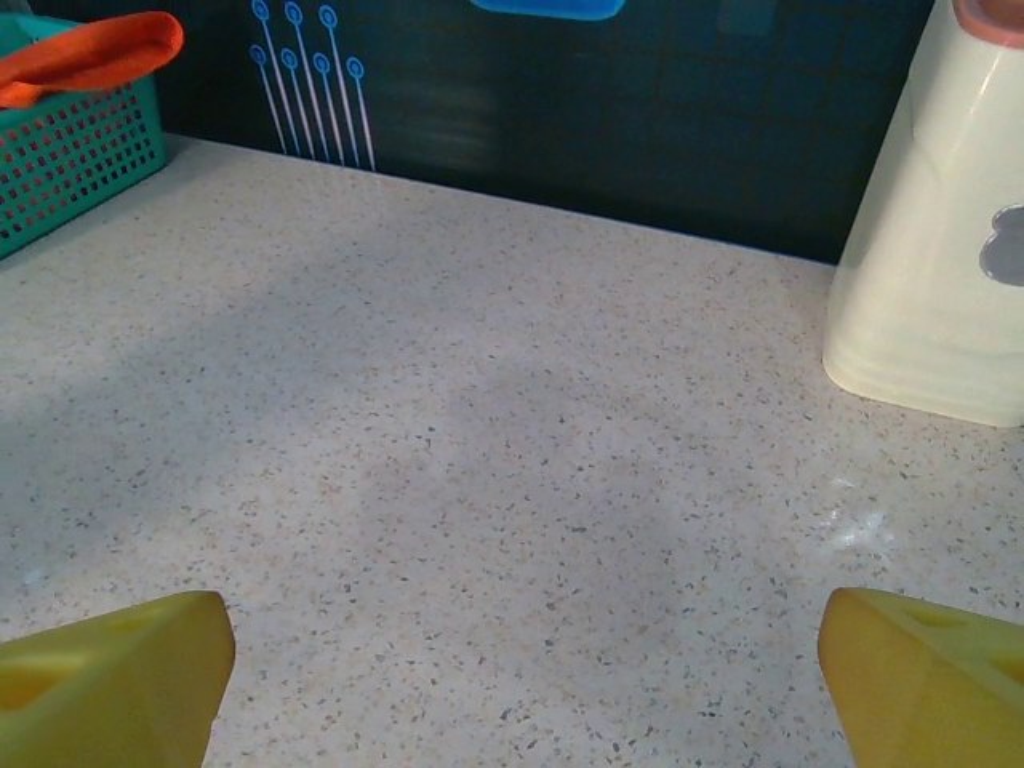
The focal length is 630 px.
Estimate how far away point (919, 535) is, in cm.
31.4
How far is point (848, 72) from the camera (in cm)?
39.8
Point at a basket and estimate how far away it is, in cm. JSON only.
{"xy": [64, 152], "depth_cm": 51.7}
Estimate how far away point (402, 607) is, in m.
0.300
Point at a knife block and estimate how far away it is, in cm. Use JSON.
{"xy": [944, 272], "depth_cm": 30.3}
